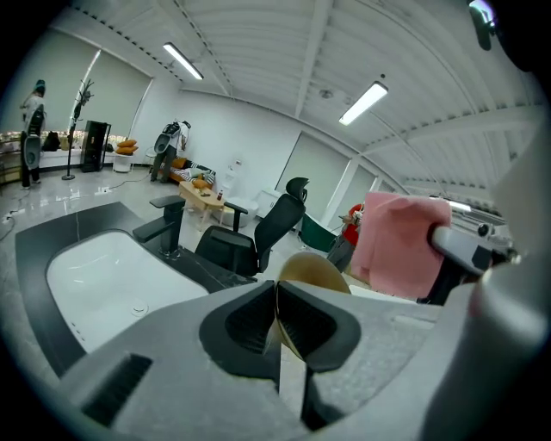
The distance from the camera to the surface at (292,230) is 3.50 m.
Of the surface at (375,179) and the surface at (250,257), the camera is closer to the surface at (250,257).
The surface at (171,283) has a depth from the camera of 0.27 m.
Measured from the camera, the surface at (182,119) is 2.80 m away.
The estimated depth of the surface at (341,194) from the camera is 3.34 m.
